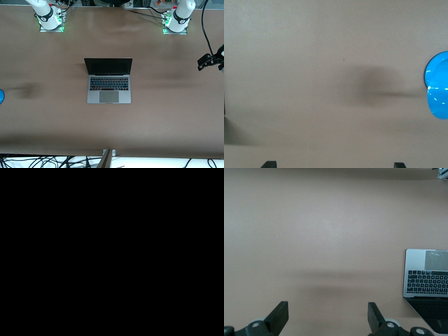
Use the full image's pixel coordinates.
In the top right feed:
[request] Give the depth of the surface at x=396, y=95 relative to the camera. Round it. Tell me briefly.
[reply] Looks like 59 cm.
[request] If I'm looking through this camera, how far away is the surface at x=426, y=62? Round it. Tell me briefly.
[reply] The surface at x=426, y=62 sits about 57 cm away.
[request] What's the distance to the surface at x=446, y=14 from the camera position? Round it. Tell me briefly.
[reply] Roughly 54 cm.
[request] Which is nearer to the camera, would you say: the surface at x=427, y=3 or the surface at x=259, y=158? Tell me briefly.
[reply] Pretty sure it's the surface at x=427, y=3.
